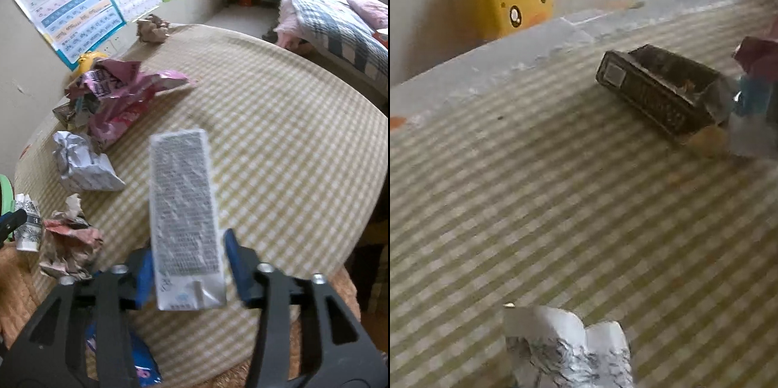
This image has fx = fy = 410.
(1) So how far is the spot at pixel (578, 258) from the spot at pixel (728, 254)? (Unit: inches) Answer in JSON.
Solution: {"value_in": 2.8}
(2) Estimate the true distance between the spot at pixel (757, 150) and the spot at pixel (735, 233). (Unit: inches) Answer in JSON.
Solution: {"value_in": 2.0}
(3) depth check: the spot at pixel (728, 254) vs the spot at pixel (727, 153), which is farther
Answer in JSON.
Solution: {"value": "spot at pixel (727, 153)"}
(4) Looking at this photo, what's the depth of the spot at pixel (559, 239)? (Unit: inches) Answer in JSON.
Solution: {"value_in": 7.5}
(5) In terms of depth, which comes first from the camera: the spot at pixel (417, 348) or the spot at pixel (735, 233)? Answer in JSON.
Solution: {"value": "spot at pixel (417, 348)"}
(6) How far from the spot at pixel (559, 239) is the spot at pixel (417, 348)? (Unit: inches) Answer in JSON.
Solution: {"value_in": 3.2}
(7) What is the depth value of the spot at pixel (757, 150)? (Unit: inches) Answer in JSON.
Solution: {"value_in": 8.3}
(8) Are the camera and the spot at pixel (578, 258) separated by more than 3 inches? Answer in JSON.
Solution: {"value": true}
